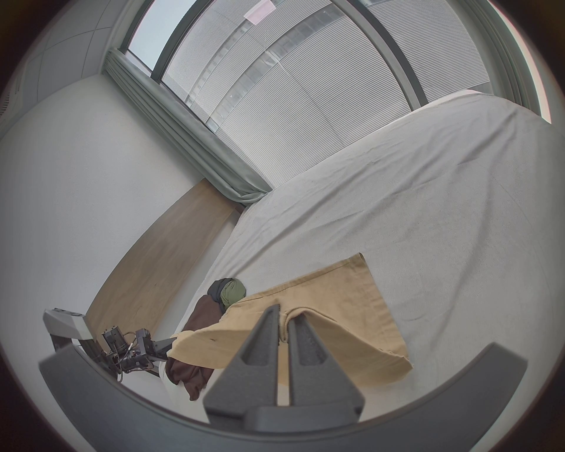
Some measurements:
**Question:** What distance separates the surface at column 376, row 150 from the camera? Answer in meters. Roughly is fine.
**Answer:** 0.58 m

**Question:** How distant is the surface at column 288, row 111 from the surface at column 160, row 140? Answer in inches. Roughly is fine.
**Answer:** 45 in

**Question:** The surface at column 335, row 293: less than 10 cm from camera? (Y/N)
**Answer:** N

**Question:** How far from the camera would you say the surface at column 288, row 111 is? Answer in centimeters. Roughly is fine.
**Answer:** 92 cm

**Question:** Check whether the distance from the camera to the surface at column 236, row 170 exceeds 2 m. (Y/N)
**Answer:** N

